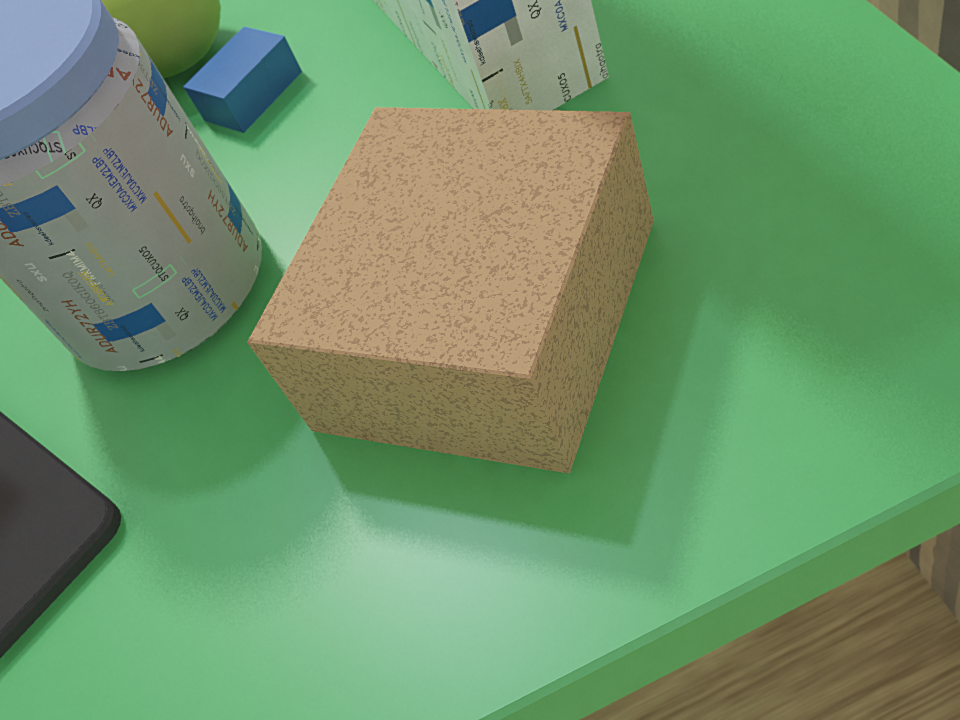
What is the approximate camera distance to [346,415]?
360 millimetres

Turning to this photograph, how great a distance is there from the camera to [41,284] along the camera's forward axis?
377 mm

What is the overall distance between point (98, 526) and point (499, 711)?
0.517 feet

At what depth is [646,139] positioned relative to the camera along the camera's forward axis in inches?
16.61

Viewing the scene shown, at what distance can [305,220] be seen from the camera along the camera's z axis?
0.45 metres

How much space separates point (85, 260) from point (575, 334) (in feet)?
0.56

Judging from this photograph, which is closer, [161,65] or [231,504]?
[231,504]

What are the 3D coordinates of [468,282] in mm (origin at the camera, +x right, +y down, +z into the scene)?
(-3, -23, 328)

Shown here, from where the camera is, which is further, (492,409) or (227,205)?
(227,205)

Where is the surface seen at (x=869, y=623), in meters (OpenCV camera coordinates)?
(0.396, 0.268, 1.104)

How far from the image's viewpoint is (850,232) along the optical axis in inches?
14.47

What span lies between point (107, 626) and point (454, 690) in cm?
12.4

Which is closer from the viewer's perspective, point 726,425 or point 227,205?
point 726,425

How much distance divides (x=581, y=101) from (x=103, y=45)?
7.47 inches

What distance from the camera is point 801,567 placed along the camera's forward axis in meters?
0.31

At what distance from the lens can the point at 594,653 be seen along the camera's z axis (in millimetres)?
304

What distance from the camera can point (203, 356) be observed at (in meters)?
0.42
